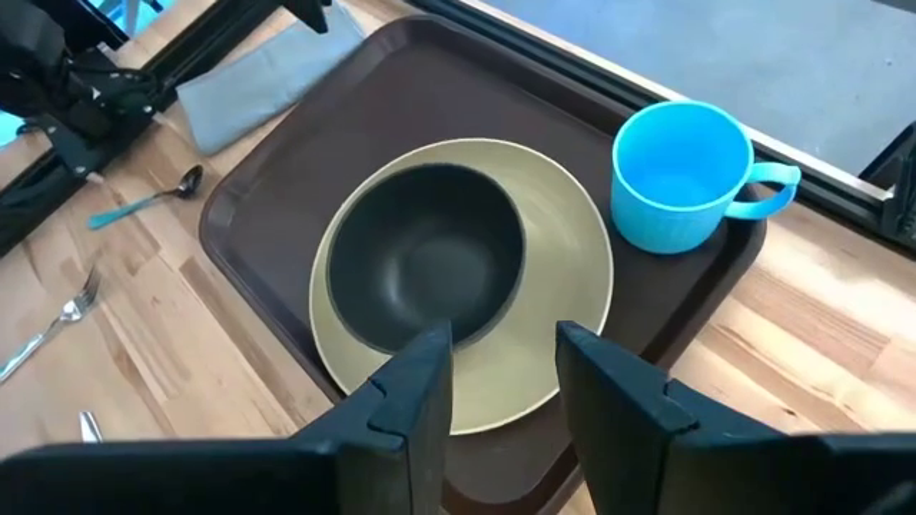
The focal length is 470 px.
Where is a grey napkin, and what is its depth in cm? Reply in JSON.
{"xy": [244, 93], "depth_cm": 56.9}
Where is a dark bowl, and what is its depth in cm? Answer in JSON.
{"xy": [427, 245], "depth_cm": 39.4}
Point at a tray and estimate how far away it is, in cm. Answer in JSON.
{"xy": [431, 85], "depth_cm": 50.3}
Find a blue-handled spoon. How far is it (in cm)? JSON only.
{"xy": [189, 185], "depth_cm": 52.8}
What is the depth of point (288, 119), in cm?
51.0
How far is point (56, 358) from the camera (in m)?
0.490
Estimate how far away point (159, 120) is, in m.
0.601
